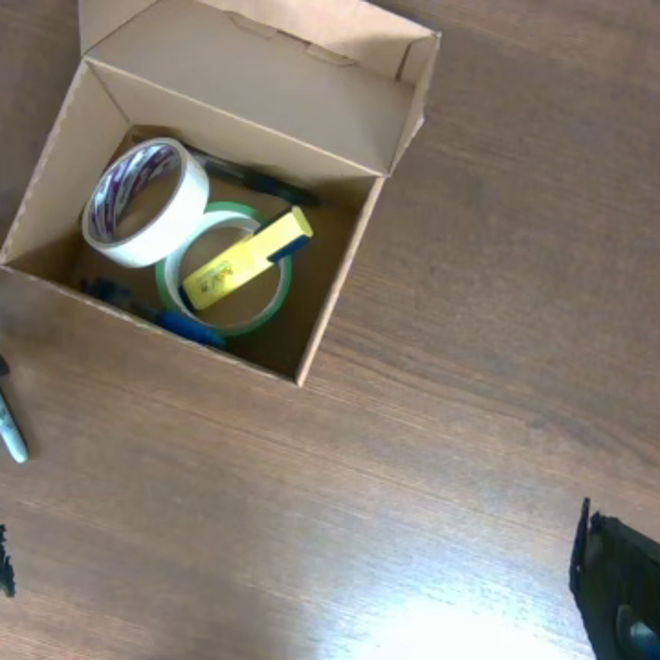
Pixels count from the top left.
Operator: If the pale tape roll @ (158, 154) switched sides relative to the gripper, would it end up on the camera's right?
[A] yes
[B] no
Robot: A
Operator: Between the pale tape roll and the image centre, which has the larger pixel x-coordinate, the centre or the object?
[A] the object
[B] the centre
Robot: B
